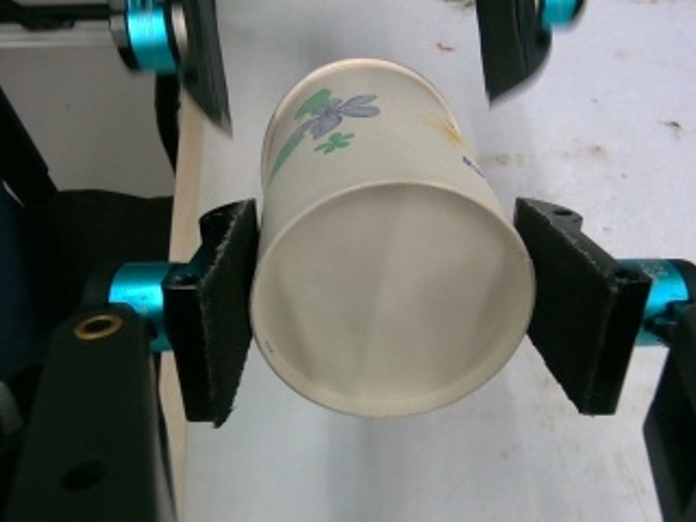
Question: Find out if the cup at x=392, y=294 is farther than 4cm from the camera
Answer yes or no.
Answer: Yes.

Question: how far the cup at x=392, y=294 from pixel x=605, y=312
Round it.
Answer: Close to 3cm.

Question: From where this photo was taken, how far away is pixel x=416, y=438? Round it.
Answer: It's about 18cm away.

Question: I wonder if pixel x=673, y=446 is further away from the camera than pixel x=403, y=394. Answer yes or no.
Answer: No.

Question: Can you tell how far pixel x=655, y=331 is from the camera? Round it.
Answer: 7cm, roughly.

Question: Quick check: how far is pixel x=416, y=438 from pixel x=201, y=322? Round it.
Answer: Around 13cm.

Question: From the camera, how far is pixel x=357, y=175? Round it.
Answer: Looks like 8cm.

